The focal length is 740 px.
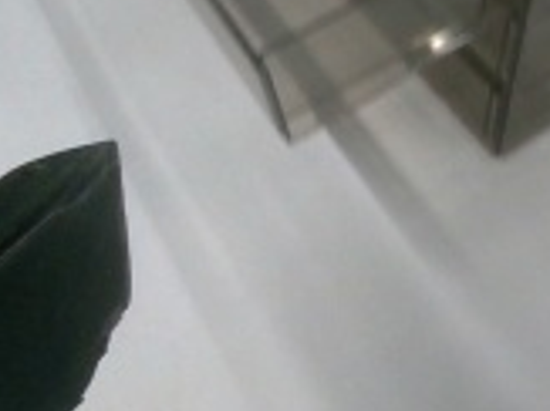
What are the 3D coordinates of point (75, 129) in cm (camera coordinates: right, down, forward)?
(-7.1, -2.9, 28.1)

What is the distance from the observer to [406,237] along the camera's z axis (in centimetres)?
23.8

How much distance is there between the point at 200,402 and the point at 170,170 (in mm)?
82

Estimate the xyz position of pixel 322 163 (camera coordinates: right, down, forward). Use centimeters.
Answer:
(1.7, -1.5, 25.7)

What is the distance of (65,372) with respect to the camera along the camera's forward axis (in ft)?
0.262

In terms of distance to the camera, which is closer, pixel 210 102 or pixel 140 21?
pixel 210 102

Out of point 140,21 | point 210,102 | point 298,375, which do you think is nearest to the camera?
point 298,375

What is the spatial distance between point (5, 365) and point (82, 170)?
2.3cm

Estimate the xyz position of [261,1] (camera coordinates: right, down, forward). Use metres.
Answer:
(-0.005, -0.083, 0.297)

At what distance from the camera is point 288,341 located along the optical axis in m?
0.229

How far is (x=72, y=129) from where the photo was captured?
281 mm

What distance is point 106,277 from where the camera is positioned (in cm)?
8.6

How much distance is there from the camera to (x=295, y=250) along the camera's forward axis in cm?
24.3

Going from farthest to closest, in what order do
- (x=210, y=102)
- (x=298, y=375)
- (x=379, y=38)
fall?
(x=210, y=102), (x=298, y=375), (x=379, y=38)

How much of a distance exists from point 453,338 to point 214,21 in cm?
11.6

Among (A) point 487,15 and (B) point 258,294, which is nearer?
(A) point 487,15

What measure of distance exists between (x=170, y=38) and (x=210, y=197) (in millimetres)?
77

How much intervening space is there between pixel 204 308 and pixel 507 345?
3.70 inches

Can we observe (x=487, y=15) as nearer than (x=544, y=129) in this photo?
Yes

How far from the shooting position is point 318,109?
0.180 m

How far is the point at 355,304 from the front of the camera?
231 mm

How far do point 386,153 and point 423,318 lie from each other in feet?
0.201

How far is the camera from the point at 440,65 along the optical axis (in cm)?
24.8
